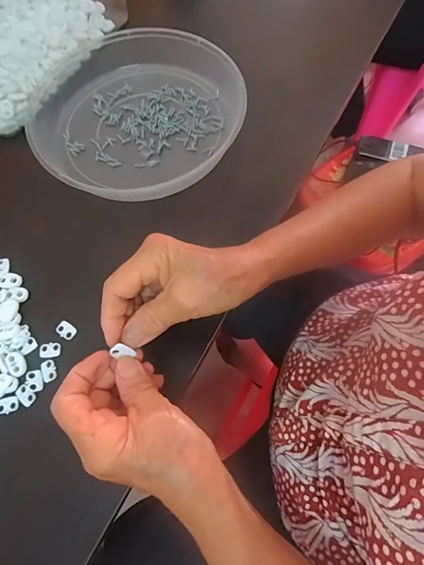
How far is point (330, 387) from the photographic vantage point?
0.315m

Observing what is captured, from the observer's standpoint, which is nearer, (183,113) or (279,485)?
(279,485)

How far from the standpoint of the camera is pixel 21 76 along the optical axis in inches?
15.75

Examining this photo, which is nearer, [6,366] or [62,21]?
[6,366]

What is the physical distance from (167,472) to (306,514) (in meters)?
0.197

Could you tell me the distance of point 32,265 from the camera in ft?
1.102

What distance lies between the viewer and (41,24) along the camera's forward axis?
1.465 feet

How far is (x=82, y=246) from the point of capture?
338 mm

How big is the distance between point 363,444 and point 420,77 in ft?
3.256

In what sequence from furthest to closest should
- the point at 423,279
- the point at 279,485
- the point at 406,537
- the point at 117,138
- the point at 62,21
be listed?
the point at 62,21 > the point at 117,138 > the point at 279,485 > the point at 423,279 > the point at 406,537

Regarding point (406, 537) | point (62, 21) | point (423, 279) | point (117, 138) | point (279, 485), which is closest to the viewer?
point (406, 537)

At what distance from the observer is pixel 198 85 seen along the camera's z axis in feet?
1.380

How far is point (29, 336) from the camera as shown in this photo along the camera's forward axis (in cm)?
31.2

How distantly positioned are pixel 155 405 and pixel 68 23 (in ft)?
1.650

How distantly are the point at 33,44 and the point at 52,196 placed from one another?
0.751 feet

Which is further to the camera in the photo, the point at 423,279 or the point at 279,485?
the point at 279,485

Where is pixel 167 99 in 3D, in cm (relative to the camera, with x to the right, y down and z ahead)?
(-5.5, -22.5, 41.6)

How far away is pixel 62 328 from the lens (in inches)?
12.38

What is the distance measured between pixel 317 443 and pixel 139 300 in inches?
8.39

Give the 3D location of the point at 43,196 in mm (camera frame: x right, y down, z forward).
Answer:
(-170, -87, 343)

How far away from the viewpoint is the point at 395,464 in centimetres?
21.4

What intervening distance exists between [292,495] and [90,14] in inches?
25.55

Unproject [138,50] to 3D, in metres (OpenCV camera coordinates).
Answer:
(-0.092, -0.289, 0.424)
